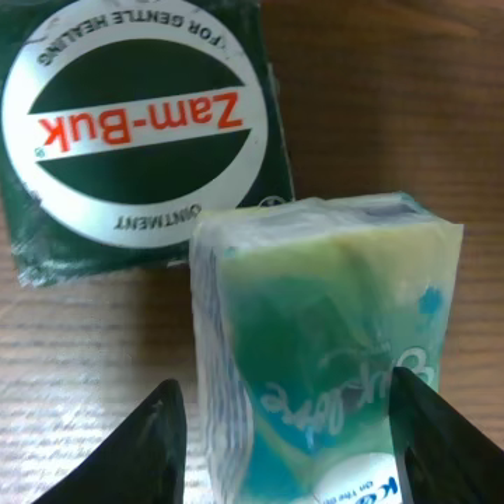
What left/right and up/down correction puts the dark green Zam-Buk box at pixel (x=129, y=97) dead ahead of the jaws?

Just 32 mm left and 60 mm up.

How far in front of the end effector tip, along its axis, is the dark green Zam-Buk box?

31 mm more.

